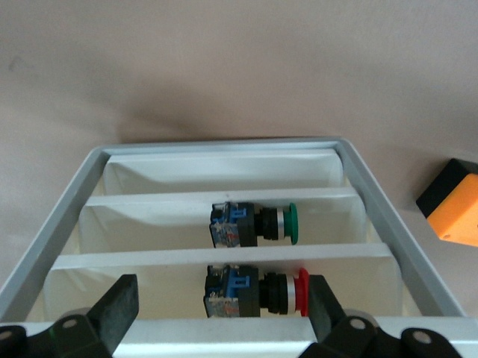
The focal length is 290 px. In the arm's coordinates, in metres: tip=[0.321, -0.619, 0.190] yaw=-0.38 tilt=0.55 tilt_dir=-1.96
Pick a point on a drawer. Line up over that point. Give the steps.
Drawer: at (223, 147)
Spot straight below the gripper: (223, 291)
Offset right in the image ≈ -0.009 m
Offset up in the image ≈ -0.012 m (as if seen from straight overhead; perspective puts the point's pixel above the landing spot)
Image right, in the arm's axes = (cos(yaw), sin(yaw)) = (cos(-0.38), sin(-0.38)) = (0.929, -0.371)
Image up, in the arm's axes = (-sin(yaw), cos(yaw)) = (0.371, 0.929)
Move = offset right × image right + offset up × image up = -0.009 × (0.929, -0.371) + (-0.012) × (0.371, 0.929) = (-0.013, -0.008) m
Goal = tip + move = (0.321, -0.619) + (-0.013, -0.008) = (0.308, -0.627) m
Distance to move = √((-0.013)² + (-0.008)²) = 0.015 m
Lined up already (within 0.02 m)? 0.015 < 0.02, so yes
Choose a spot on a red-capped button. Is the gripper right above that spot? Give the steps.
Red-capped button: at (257, 291)
Spot straight below the gripper: (223, 291)
Offset right in the image ≈ 0.021 m
Offset up in the image ≈ -0.040 m
Image right, in the arm's axes = (cos(yaw), sin(yaw)) = (cos(-0.38), sin(-0.38)) = (0.929, -0.371)
Image up, in the arm's axes = (-sin(yaw), cos(yaw)) = (0.371, 0.929)
Move = offset right × image right + offset up × image up = 0.021 × (0.929, -0.371) + (-0.040) × (0.371, 0.929) = (0.005, -0.045) m
Goal = tip + move = (0.321, -0.619) + (0.005, -0.045) = (0.326, -0.664) m
Distance to move = √(0.005² + (-0.045)²) = 0.045 m
Lined up (within 0.02 m)? 0.045 ≥ 0.02, so no
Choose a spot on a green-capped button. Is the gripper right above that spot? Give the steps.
Green-capped button: at (254, 224)
Spot straight below the gripper: (223, 291)
Offset right in the image ≈ 0.021 m
Offset up in the image ≈ -0.034 m (as if seen from straight overhead; perspective puts the point's pixel above the landing spot)
Image right, in the arm's axes = (cos(yaw), sin(yaw)) = (cos(-0.38), sin(-0.38)) = (0.929, -0.371)
Image up, in the arm's axes = (-sin(yaw), cos(yaw)) = (0.371, 0.929)
Move = offset right × image right + offset up × image up = 0.021 × (0.929, -0.371) + (-0.034) × (0.371, 0.929) = (0.007, -0.039) m
Goal = tip + move = (0.321, -0.619) + (0.007, -0.039) = (0.328, -0.658) m
Distance to move = √(0.007² + (-0.039)²) = 0.040 m
Lined up (within 0.02 m)? 0.040 ≥ 0.02, so no
